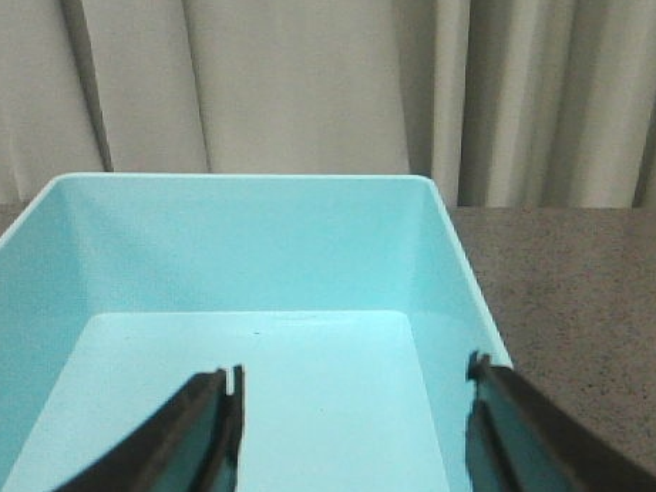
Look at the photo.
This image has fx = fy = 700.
How far is the spot at [527, 388] from where the picture was taken, in inches? Answer: Roughly 4.1 in from the viewpoint.
Determine the distance from the spot at [100, 263] to the spot at [296, 130]. (in inches) Answer: About 9.0 in apart.
Which is closest to the camera between the spot at [296, 130] and the spot at [353, 262]? Answer: It looks like the spot at [353, 262] is nearer.
What's the depth to the spot at [123, 125], in inches? Answer: Around 23.5 in.
How far is the spot at [100, 263] from where the picture was taken, in inches? Answer: Depth: 18.6 in.
